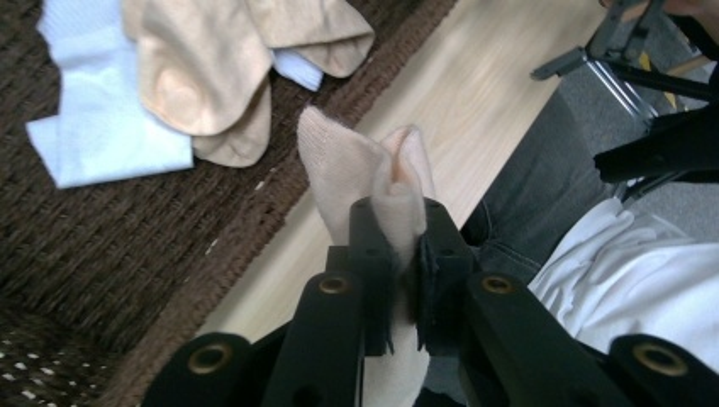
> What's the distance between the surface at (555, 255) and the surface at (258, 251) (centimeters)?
39.5 cm
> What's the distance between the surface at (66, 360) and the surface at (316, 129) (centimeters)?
21.6 cm
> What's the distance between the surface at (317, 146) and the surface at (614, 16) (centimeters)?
27.2 cm
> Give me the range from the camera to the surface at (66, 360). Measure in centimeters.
21.5 cm
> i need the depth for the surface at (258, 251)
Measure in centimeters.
18.1 cm
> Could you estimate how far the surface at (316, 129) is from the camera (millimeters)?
123 mm
